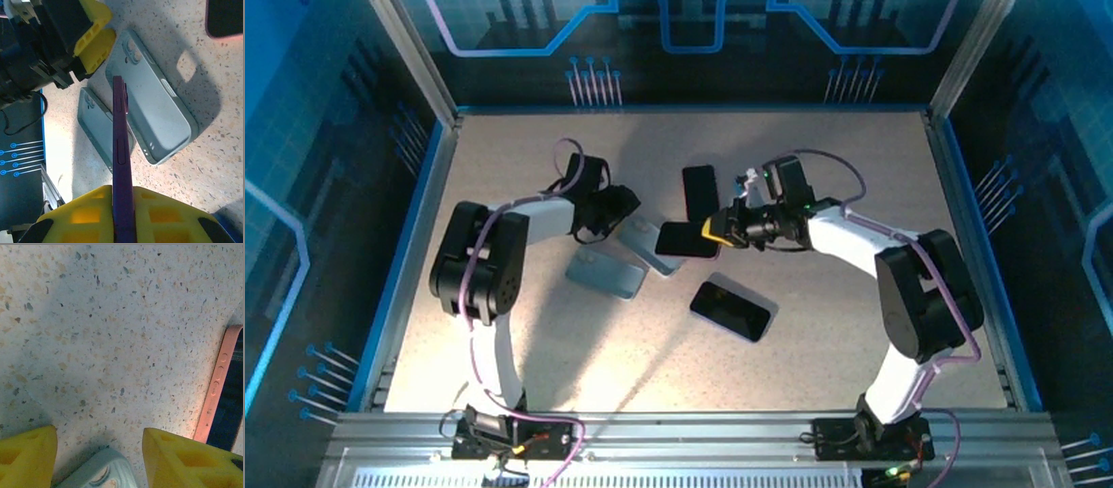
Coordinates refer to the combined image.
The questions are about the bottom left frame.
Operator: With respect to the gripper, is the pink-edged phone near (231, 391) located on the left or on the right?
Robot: right
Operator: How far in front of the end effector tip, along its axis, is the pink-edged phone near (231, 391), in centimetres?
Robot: 8.8
